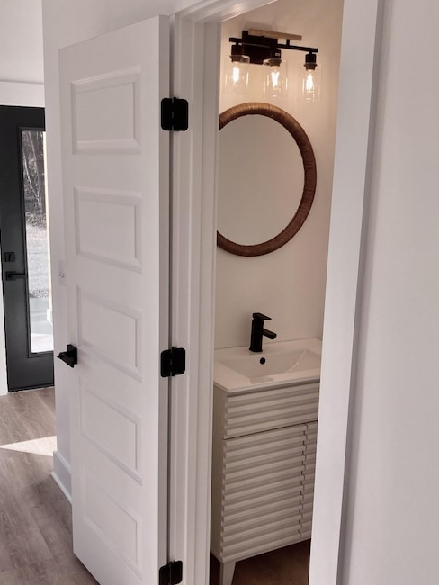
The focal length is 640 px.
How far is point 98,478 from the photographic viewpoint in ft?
7.85

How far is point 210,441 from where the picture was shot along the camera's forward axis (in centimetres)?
210

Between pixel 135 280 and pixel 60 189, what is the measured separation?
1.09 meters

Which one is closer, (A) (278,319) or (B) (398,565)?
(B) (398,565)

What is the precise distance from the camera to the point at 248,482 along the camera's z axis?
244cm

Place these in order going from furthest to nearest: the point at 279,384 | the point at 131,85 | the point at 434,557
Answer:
the point at 279,384, the point at 131,85, the point at 434,557

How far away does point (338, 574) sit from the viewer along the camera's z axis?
53.4 inches

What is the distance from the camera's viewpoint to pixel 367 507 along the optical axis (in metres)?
1.29

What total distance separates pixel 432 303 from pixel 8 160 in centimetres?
373

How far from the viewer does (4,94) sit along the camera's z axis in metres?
4.15

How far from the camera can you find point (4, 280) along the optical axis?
4387 millimetres

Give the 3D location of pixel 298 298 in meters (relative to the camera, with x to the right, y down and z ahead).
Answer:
(0.36, 0.03, 2.95)

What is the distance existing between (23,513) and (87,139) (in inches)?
71.6

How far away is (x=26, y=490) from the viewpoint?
10.5 ft

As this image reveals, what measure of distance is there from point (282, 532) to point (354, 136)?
1823 millimetres

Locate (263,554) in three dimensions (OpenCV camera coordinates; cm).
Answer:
(19, 113, 273)

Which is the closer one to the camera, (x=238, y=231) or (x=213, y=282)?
(x=213, y=282)

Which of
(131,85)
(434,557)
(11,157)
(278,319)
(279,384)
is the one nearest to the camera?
(434,557)

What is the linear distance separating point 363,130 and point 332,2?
179cm

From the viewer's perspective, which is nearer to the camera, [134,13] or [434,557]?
[434,557]

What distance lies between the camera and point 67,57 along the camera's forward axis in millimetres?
2232

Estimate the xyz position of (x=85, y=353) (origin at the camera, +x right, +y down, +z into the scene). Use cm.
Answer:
(-50, 23, 237)

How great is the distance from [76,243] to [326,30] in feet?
4.61
